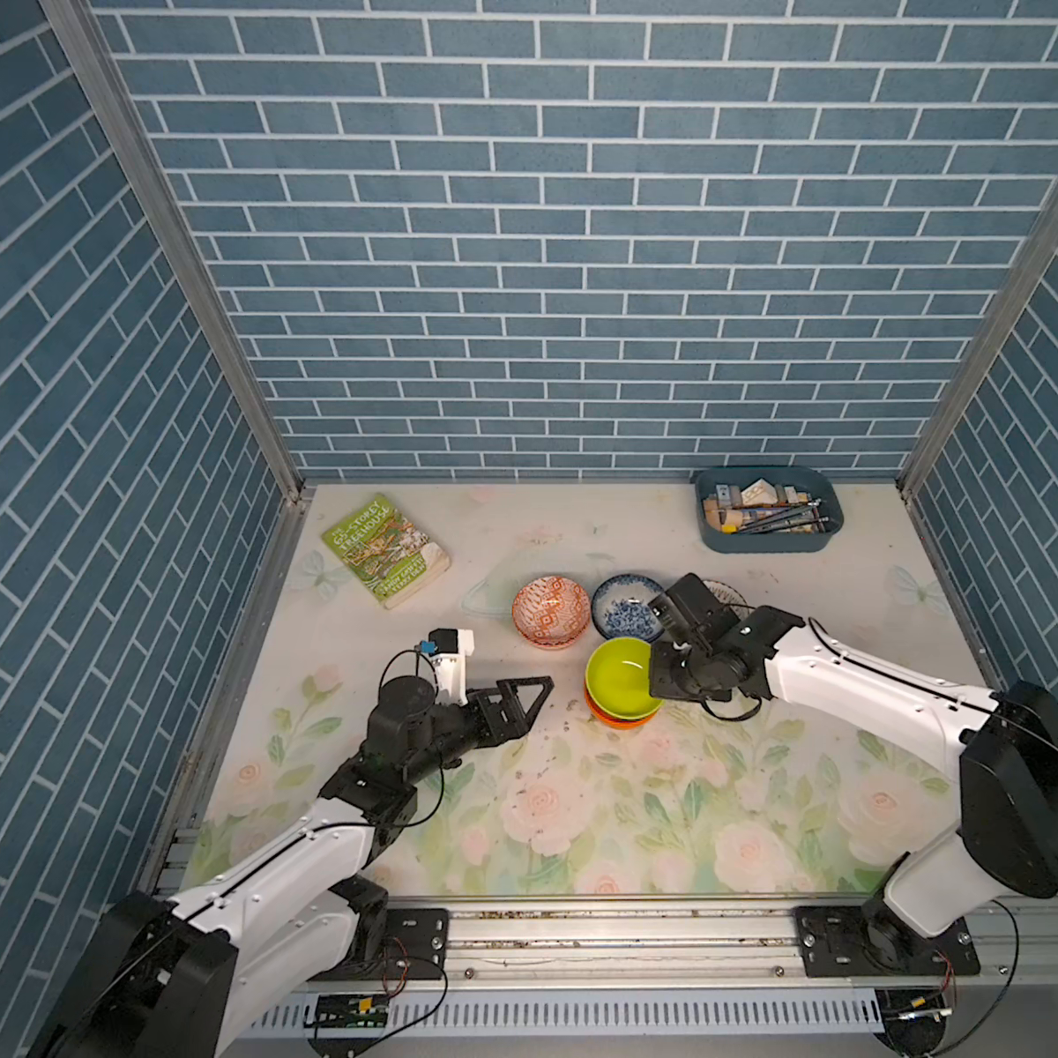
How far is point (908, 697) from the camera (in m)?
0.51
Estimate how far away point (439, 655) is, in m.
0.75
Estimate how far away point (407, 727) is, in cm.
63.9
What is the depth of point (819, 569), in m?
1.11
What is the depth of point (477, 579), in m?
1.09
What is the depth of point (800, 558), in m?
1.13
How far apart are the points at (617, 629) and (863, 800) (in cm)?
40.5
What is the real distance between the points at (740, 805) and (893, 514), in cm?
66.3
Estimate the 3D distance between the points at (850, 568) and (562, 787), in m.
0.61
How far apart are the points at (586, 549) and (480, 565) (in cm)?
18.6
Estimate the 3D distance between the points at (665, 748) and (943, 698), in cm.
47.3
